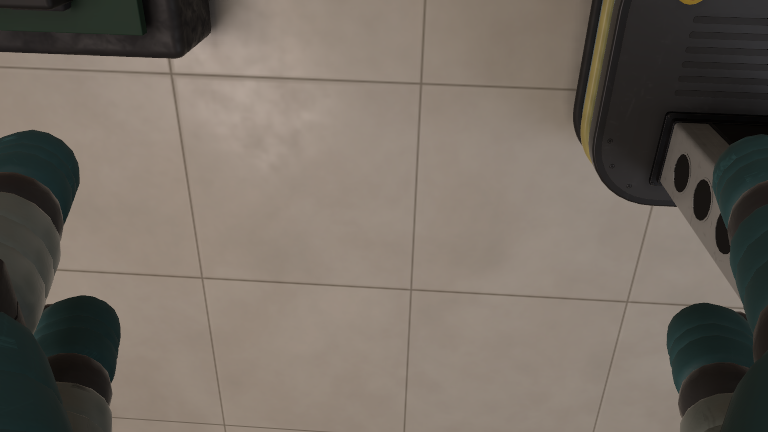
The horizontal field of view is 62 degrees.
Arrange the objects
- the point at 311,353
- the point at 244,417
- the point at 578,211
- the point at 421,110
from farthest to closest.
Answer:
the point at 244,417 > the point at 311,353 > the point at 578,211 > the point at 421,110

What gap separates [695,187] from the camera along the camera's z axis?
898 millimetres

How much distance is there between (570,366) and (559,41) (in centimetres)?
81.2

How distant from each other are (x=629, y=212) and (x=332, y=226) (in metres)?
0.643

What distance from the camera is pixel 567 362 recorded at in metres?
1.580

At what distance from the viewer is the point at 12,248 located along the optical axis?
8.3cm

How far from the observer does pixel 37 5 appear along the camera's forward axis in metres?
0.947

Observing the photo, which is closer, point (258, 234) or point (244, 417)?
point (258, 234)

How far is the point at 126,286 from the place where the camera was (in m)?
1.557

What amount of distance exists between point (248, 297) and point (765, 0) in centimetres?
119.1

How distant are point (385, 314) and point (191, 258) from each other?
0.478m

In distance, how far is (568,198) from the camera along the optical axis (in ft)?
4.447

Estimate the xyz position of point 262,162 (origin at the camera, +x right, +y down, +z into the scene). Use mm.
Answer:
(-259, -114, 1363)

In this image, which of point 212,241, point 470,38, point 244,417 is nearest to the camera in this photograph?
point 470,38

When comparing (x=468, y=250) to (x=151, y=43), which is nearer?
(x=151, y=43)

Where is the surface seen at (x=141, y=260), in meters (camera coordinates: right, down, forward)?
(-0.575, 0.105, 1.515)

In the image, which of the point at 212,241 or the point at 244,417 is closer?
the point at 212,241

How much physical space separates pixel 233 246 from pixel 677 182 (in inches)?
37.38

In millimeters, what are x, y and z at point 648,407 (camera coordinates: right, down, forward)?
(677, 490, 1636)

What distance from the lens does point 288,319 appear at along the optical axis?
1.573m

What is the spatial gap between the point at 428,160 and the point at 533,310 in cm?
46.1

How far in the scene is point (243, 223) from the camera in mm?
1443

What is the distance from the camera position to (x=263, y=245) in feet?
4.821
